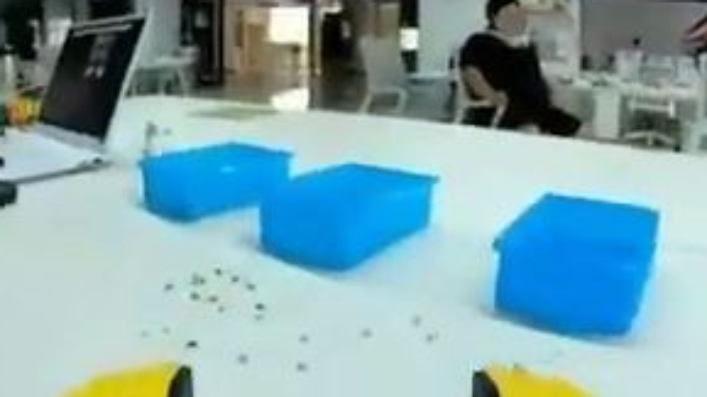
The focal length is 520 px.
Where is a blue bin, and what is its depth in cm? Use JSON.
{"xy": [336, 216], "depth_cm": 42.9}
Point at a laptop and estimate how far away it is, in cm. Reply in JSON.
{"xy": [91, 69], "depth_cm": 86.7}
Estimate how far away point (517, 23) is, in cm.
283.6
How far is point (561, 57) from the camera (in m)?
3.756
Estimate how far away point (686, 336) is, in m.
0.285
